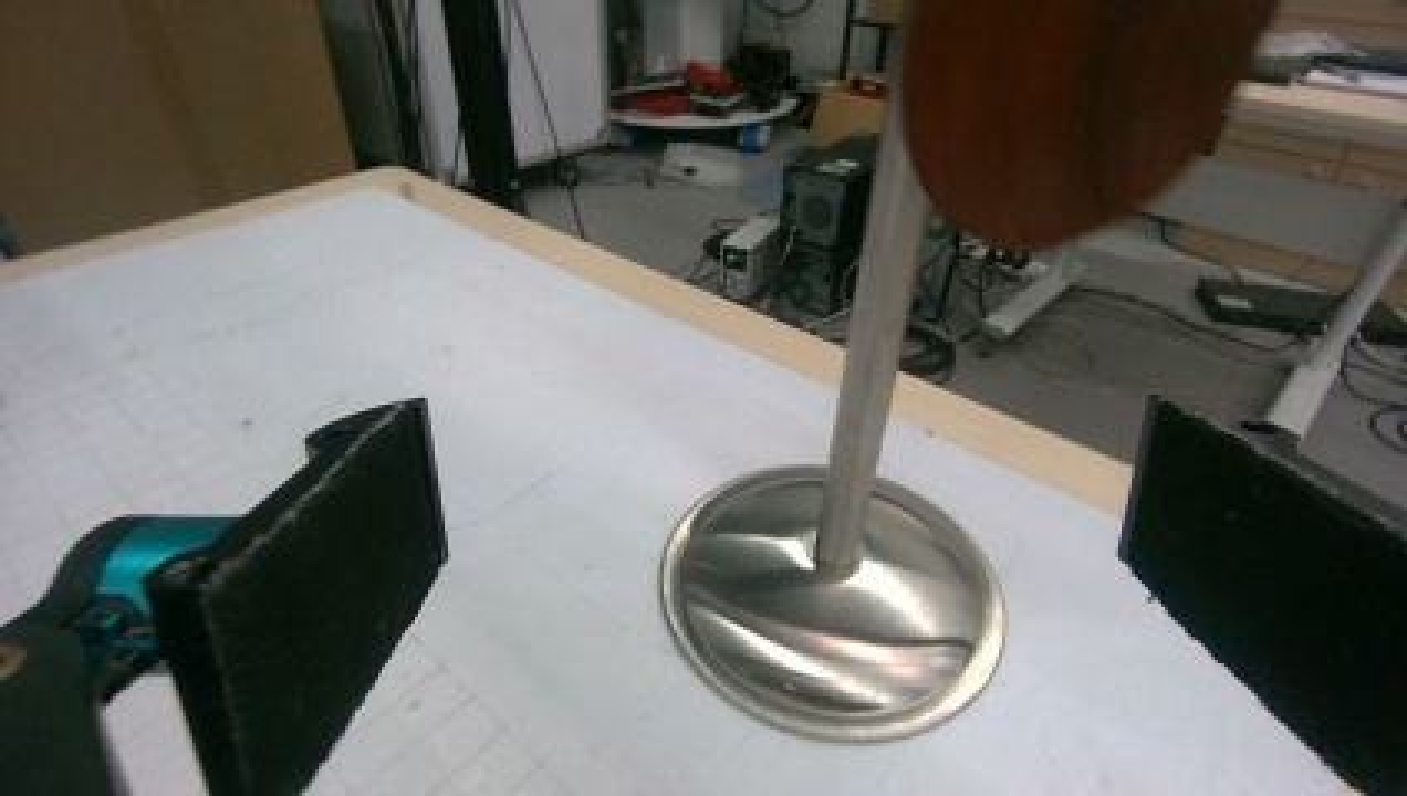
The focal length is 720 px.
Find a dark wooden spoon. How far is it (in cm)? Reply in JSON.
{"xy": [1066, 91], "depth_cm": 18.5}
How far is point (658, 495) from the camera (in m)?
0.354
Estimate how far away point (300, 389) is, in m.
0.426
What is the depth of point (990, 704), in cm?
26.3
